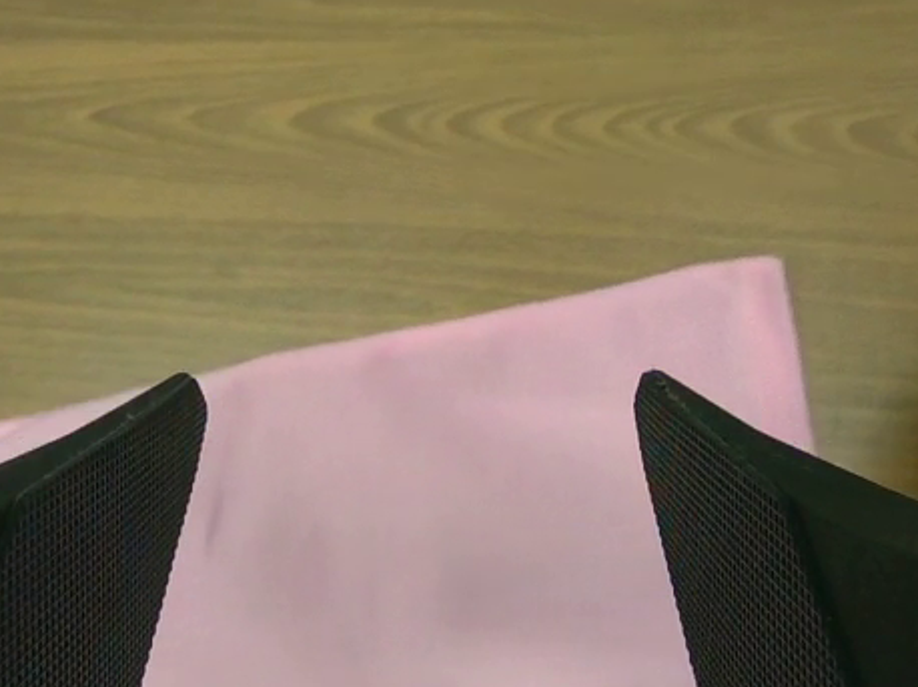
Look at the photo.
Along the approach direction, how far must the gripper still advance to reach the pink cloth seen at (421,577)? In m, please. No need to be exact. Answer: 0.02 m ahead.
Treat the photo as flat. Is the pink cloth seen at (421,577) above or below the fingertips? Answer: In the photo, the pink cloth seen at (421,577) is below the fingertips.
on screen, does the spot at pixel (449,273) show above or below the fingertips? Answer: In the frame, the spot at pixel (449,273) is above the fingertips.
